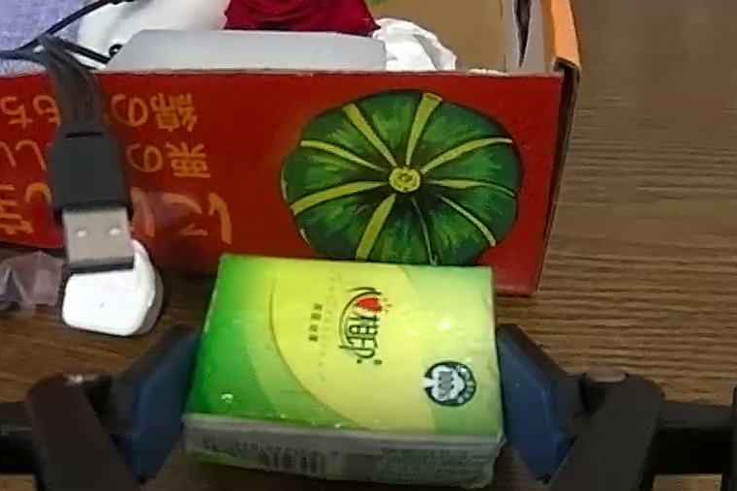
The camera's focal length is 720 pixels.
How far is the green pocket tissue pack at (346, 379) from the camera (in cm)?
14.7
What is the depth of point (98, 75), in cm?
17.1
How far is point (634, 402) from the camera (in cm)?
8.7
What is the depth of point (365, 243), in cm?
19.1
